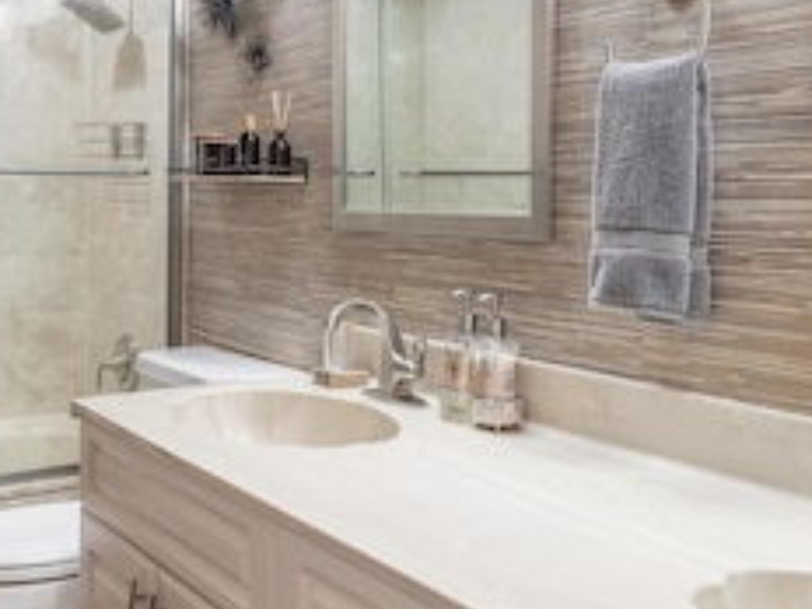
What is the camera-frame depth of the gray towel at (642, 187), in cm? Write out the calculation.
Opposite edges: (652, 58), (649, 318)
True span parallel to the image plane: about 35.6 cm
Apparent span = sqrt((652 - 649)^2 + (318 - 58)^2) = 260 px
Focal length: about 1010 px
Depth = focal length * true span / apparent span = 1010 * 35.6 / 260 = 138.3 cm
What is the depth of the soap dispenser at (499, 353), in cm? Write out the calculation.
Opposite edges: (491, 292), (499, 431)
True span parallel to the image plane: about 22.5 cm
Apparent span = sqrt((499 - 491)^2 + (431 - 292)^2) = 139 px
Depth = focal length * true span / apparent span = 1010 * 22.5 / 139 = 163.5 cm
